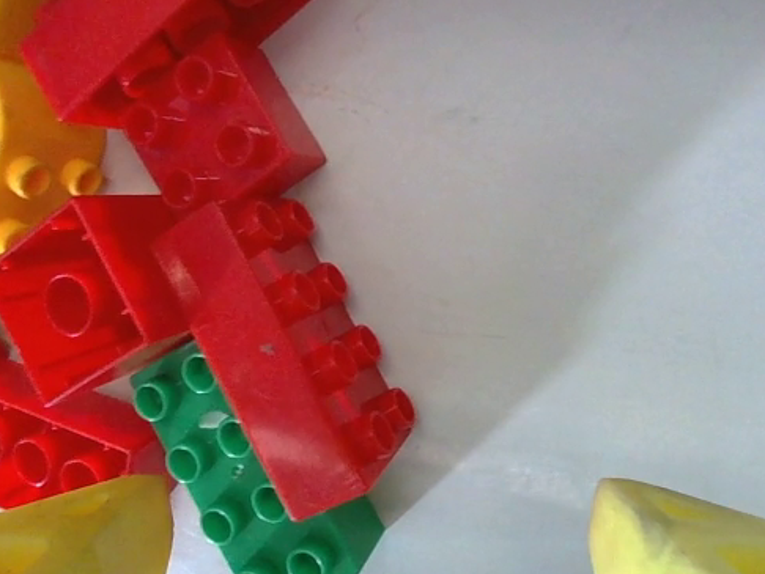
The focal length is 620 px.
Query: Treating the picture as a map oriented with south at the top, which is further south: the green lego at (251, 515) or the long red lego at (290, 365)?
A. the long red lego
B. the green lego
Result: A.
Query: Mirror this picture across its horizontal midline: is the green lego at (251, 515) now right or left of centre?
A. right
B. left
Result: B.
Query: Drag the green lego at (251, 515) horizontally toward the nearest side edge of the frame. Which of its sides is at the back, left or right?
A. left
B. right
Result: B.
